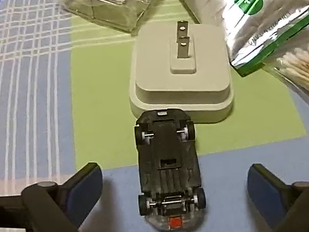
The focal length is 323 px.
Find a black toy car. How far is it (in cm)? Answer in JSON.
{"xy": [171, 171], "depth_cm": 16.0}
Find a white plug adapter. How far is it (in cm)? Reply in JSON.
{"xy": [182, 72], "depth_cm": 18.6}
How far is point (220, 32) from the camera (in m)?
0.208
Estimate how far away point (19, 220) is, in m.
0.086
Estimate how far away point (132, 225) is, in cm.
16.3
